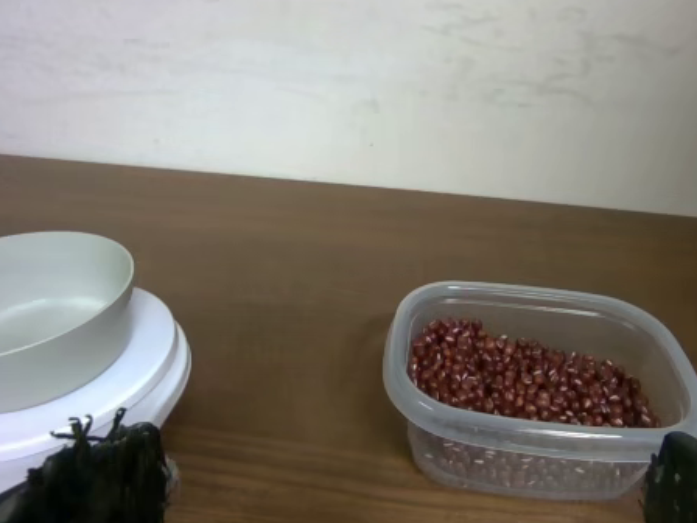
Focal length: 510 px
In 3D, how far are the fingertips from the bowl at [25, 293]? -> 0.327 metres
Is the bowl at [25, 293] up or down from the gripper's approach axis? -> down
